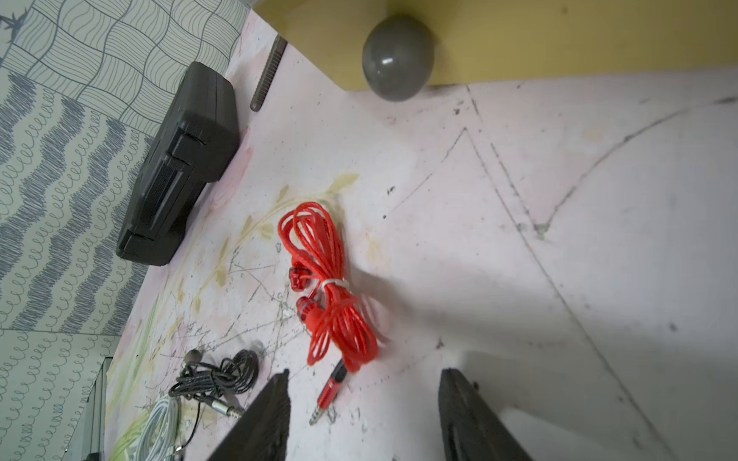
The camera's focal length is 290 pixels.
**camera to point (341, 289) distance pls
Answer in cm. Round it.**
14

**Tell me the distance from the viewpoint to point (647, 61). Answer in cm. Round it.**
8

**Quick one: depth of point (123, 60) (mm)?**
478

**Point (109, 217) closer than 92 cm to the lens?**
yes

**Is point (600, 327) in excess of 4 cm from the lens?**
yes

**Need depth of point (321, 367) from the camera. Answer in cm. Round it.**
15

